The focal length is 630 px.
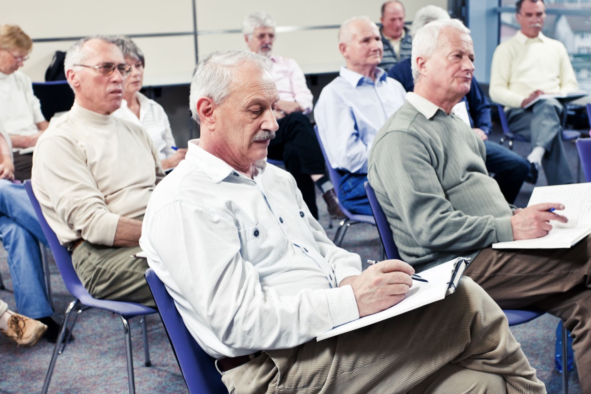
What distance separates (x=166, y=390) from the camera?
213cm

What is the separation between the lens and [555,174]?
4.27 meters

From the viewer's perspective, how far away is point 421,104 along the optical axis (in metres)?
2.00

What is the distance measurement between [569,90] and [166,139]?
3.11 metres

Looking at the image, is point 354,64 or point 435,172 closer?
point 435,172

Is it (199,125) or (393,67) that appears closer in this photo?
(199,125)

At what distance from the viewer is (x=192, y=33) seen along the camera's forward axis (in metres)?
5.74

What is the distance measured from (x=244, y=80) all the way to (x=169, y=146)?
213cm

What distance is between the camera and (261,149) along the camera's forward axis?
1375mm

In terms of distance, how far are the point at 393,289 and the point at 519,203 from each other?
3146mm

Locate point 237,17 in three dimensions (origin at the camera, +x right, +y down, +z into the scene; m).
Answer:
(-0.54, -1.67, 5.84)

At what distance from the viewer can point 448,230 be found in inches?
69.4

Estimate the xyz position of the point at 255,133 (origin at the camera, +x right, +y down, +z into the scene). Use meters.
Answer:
(-0.09, -0.14, 1.36)

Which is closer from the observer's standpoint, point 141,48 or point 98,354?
point 98,354

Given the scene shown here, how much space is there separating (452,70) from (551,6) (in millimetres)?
4694

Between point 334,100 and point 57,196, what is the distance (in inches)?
60.1

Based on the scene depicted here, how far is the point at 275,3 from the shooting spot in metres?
5.94

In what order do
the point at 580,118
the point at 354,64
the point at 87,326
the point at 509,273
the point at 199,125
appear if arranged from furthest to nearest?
the point at 580,118, the point at 354,64, the point at 87,326, the point at 509,273, the point at 199,125

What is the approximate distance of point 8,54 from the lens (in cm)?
362

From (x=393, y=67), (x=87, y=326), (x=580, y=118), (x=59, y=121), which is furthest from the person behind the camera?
(x=580, y=118)

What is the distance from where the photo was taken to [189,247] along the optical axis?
1.18m

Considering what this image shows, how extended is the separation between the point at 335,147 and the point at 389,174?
1124 millimetres

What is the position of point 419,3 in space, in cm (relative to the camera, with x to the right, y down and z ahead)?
(127, -199, 645)
